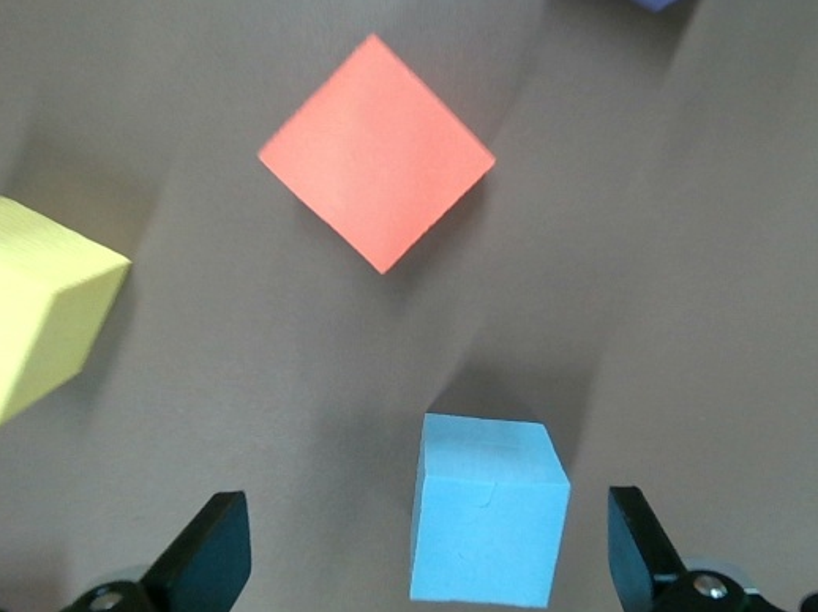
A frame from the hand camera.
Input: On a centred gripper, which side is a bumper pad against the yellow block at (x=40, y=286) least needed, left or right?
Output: right
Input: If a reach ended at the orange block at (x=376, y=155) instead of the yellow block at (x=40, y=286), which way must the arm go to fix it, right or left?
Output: left
